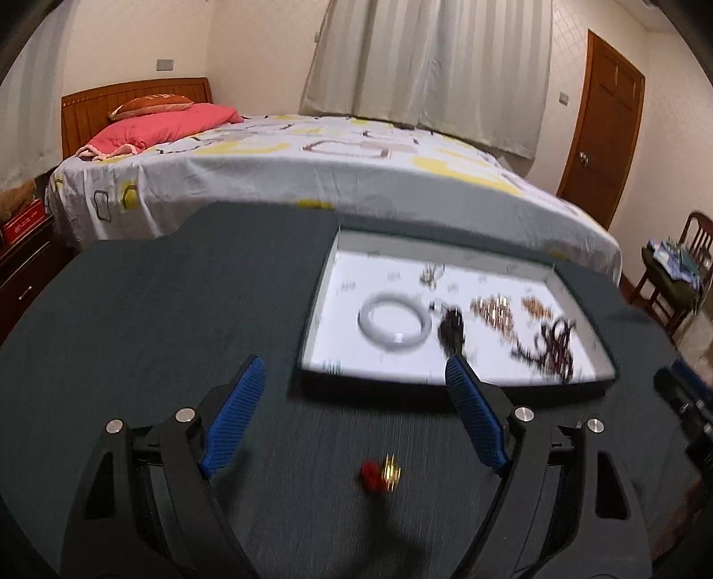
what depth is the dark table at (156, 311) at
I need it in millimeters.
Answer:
229 millimeters from the camera.
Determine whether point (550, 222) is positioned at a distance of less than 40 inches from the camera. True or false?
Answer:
true
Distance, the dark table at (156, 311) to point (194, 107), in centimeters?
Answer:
About 140.8 centimeters, straight-line.
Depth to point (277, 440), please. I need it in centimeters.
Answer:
About 15.9 centimeters from the camera.
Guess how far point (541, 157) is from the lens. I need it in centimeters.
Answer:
157.4 centimeters, roughly.
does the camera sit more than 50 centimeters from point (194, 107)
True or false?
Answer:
true
